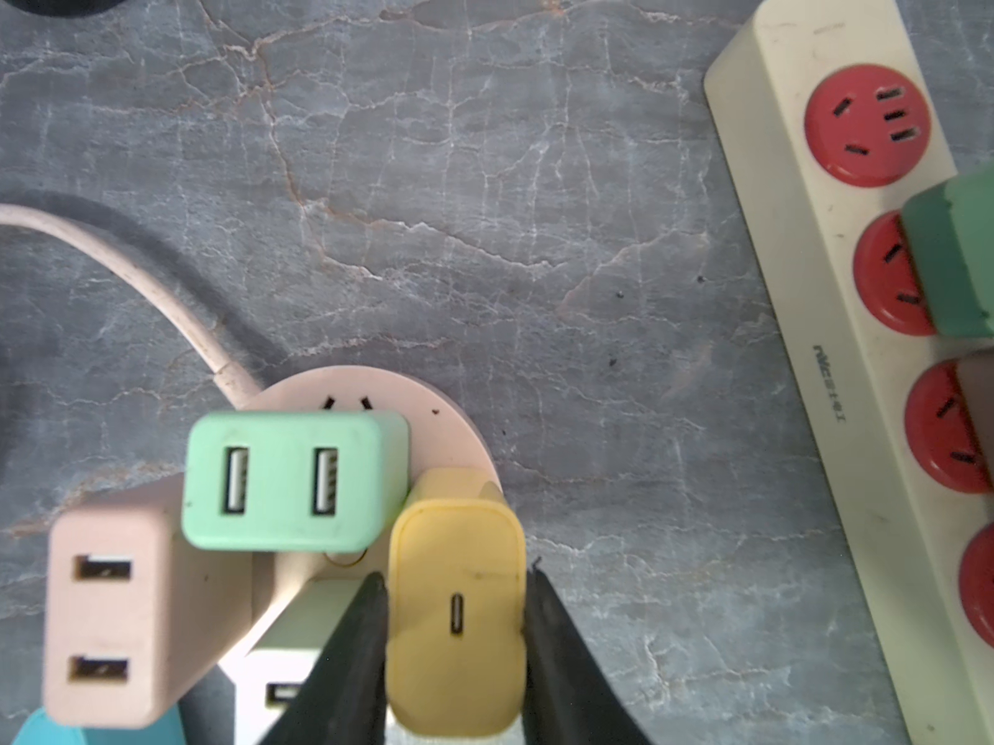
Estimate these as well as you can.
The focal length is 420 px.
Q1. If the mint-green two-port plug at (292, 482) were packed so it is in the same image column as the yellow plastic charger plug at (456, 644), would that mean pushing it left?
A1. no

Q2. As seen from the camera, a string stretched from the long cream power strip to the gripper would run in which direction, left or right?
A2. left

Q3. If a laser pointer's dot moved from the yellow plastic charger plug at (456, 644) to the pink two-port plug at (114, 608) on a screen displaying this picture, would it travel left or right?
A3. left

Q4. A gripper sweeps horizontally across the image from the left edge to the right edge. Which does it pass first, the mint-green two-port plug at (292, 482) or the long cream power strip?
A4. the mint-green two-port plug

